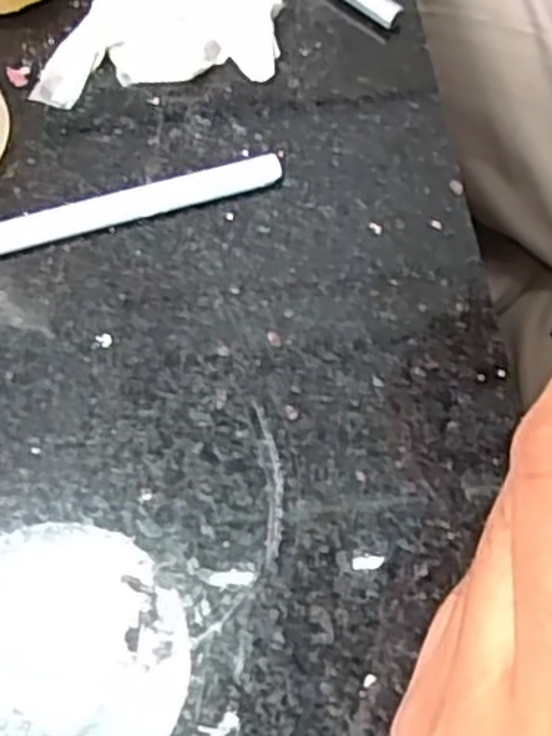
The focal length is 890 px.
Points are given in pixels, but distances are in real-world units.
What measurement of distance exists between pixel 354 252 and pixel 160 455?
75 millimetres

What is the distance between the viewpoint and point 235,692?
207mm

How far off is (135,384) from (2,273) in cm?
5.0

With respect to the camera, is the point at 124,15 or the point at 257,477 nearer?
the point at 257,477

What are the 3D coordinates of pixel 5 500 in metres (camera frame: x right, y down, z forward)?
(-0.066, 0.032, 0.221)

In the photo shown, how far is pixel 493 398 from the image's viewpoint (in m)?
0.23

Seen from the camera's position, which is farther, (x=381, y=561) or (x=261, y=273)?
(x=261, y=273)

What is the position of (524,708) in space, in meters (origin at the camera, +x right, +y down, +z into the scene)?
(0.030, 0.041, 0.118)

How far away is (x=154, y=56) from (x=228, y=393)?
10.8 centimetres

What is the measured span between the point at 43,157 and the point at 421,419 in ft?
0.43

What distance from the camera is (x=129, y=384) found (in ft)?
0.76

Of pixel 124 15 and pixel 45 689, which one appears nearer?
pixel 45 689

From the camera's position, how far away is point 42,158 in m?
0.25

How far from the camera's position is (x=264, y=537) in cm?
21.8

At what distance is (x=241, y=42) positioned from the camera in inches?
10.22

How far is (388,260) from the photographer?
0.24m

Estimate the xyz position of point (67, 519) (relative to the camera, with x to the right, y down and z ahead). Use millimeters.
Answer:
(-51, 36, 219)

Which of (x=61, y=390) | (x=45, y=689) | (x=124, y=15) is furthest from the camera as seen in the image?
(x=124, y=15)

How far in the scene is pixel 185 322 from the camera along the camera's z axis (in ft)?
0.77

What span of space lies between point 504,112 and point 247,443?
0.810ft

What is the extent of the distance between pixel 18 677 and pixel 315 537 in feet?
0.24

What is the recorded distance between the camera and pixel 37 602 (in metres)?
0.21

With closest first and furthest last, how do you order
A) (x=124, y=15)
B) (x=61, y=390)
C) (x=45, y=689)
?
(x=45, y=689), (x=61, y=390), (x=124, y=15)
